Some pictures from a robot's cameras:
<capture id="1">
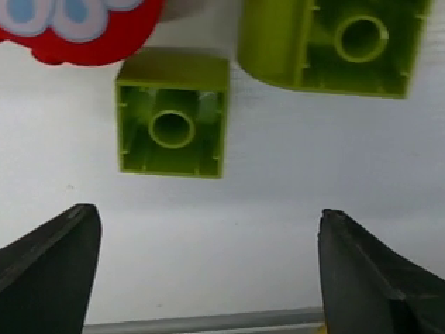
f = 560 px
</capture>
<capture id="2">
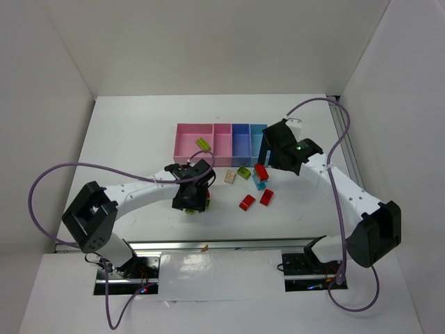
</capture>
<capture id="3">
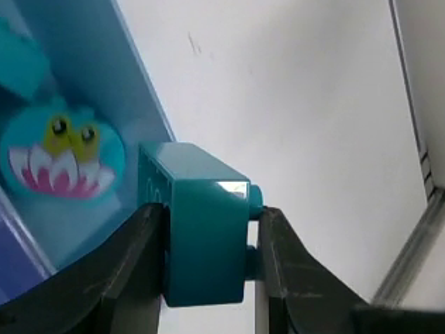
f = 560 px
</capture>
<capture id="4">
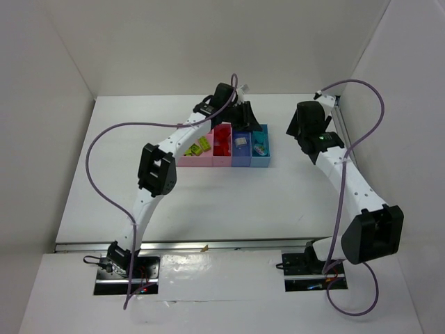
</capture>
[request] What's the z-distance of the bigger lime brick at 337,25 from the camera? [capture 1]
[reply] ~5.6 inches
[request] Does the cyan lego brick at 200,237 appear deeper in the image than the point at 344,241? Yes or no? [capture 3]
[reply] No
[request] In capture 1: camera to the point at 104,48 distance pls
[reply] ~5.4 inches
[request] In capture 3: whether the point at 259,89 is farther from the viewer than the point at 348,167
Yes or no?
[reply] No
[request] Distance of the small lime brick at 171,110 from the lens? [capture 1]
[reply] ~6.3 inches
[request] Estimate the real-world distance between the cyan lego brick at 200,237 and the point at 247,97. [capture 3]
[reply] ~9.7 inches
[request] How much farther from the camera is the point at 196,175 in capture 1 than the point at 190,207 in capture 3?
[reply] 1.6 inches
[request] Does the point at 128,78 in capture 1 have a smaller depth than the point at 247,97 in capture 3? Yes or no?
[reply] Yes
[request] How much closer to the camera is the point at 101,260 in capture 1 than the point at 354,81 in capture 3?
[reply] 9.7 inches
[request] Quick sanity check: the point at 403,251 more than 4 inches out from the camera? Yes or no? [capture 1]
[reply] Yes
